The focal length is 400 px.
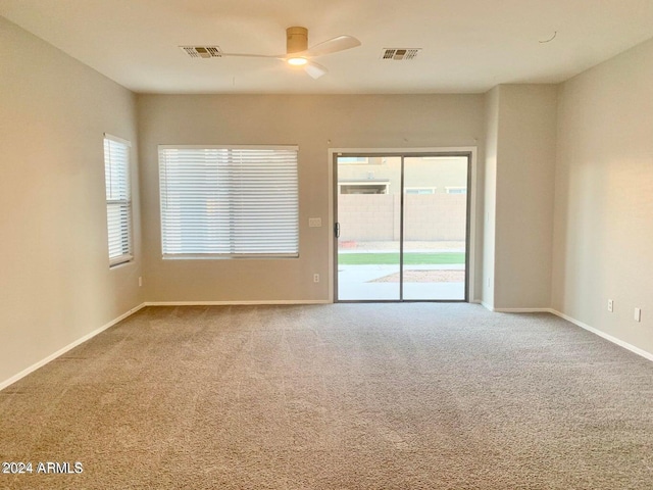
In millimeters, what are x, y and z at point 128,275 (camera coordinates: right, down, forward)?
(-2520, 382, 5113)

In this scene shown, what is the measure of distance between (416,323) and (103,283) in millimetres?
3589

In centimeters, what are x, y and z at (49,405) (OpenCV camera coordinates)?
(-191, 111, 278)

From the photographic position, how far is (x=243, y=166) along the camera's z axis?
18.0 feet

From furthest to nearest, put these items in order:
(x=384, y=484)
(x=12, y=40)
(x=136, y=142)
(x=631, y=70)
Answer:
(x=136, y=142) → (x=631, y=70) → (x=12, y=40) → (x=384, y=484)

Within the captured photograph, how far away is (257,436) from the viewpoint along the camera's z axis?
2398mm

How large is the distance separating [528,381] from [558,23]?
284 centimetres

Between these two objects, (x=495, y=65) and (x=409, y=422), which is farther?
(x=495, y=65)

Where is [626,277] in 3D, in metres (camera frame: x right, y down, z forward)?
(2.88, 0.31, 3.86)

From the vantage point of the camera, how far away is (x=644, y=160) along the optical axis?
3.63 meters

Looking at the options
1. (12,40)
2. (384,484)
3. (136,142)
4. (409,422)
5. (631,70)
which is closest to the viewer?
(384,484)

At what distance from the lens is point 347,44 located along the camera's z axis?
295cm

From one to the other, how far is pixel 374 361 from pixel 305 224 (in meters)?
2.51

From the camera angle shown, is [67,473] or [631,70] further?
[631,70]

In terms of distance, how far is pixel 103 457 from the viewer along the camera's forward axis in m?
2.20

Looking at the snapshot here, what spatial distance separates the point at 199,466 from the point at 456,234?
4.65 meters

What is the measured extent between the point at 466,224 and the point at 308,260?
7.46ft

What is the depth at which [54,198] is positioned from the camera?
3658 mm

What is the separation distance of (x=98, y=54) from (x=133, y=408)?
10.7 feet

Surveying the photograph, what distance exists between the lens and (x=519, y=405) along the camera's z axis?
2.75 meters

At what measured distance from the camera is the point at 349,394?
2.93 m

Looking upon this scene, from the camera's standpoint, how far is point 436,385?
3059 millimetres

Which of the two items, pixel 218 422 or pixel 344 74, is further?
pixel 344 74
